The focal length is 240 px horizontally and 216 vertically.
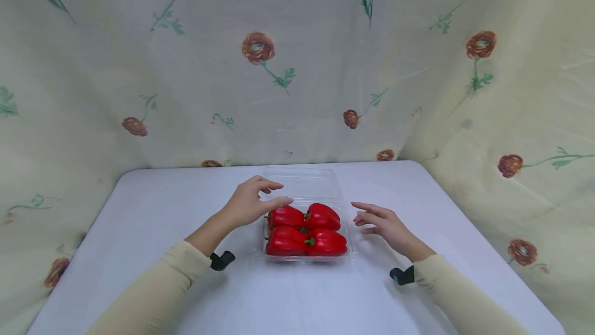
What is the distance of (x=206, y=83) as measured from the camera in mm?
563

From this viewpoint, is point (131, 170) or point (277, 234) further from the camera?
point (131, 170)

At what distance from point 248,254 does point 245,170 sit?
297 millimetres

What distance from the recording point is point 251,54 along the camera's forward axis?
524 millimetres

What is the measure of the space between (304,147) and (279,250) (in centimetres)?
38.6

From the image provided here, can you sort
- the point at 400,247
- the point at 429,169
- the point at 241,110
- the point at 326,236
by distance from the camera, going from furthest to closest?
the point at 429,169, the point at 241,110, the point at 326,236, the point at 400,247

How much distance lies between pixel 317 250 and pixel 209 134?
0.455m

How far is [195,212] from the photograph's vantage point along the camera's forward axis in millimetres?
647

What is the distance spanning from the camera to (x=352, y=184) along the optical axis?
0.716m

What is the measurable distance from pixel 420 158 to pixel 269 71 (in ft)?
2.122

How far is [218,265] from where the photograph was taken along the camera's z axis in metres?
0.423

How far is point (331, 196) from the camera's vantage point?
2.171ft

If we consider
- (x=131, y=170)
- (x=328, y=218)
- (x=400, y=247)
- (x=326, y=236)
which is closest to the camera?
(x=400, y=247)

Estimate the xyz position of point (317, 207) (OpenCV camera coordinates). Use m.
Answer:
(0.068, 0.112, 0.587)

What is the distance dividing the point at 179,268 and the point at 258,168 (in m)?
0.435

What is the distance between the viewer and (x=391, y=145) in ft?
2.624

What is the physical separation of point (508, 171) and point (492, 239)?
22.1cm

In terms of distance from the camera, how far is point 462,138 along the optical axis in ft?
2.286

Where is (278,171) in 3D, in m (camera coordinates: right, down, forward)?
(-0.037, 0.018, 0.750)

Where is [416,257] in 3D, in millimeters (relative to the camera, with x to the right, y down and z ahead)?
(239, 191, 448)

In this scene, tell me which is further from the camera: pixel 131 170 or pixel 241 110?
pixel 131 170

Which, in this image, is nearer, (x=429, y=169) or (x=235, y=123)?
(x=235, y=123)

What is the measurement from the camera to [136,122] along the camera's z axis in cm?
61.5
